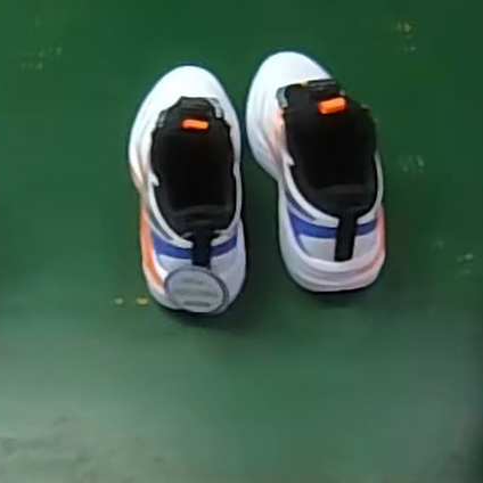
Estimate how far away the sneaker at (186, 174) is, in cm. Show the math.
Opposite edges: (180, 66), (193, 314)
True size across the line of sight ≈ 20.7 cm
Size in pixels = √((193 - 180)² + (314 - 66)²) = 248 px
Focal length ≈ 830 px
Depth = focal length × true size / size in pixels = 830 × 20.7 / 248 = 69.3 cm
